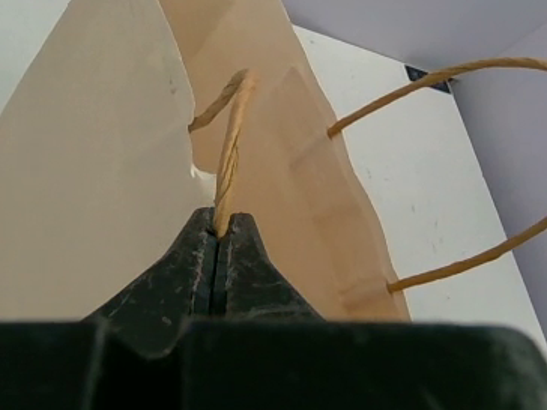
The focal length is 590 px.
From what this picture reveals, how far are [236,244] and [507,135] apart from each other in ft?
3.185

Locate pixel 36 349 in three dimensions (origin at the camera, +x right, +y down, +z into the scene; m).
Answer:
(-0.014, 0.008, 0.034)

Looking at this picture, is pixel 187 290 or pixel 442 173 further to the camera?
pixel 442 173

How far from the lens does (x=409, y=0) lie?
0.845 m

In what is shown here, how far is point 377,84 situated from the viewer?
904mm

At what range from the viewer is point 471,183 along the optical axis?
37.02 inches

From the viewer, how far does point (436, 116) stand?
96.7cm

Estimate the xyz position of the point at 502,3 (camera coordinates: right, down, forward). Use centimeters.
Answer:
(35.0, -30.8, 89.1)

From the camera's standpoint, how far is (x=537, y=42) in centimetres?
96.4

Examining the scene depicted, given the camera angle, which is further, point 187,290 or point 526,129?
point 526,129

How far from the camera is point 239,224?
0.440 feet

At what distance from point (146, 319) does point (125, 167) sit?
0.155 meters

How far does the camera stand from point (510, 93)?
100.0cm

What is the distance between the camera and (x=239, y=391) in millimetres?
33

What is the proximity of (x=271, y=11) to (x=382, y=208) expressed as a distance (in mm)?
528

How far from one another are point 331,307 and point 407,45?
0.773m

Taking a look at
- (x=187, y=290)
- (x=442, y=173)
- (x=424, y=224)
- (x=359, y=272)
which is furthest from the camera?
(x=442, y=173)

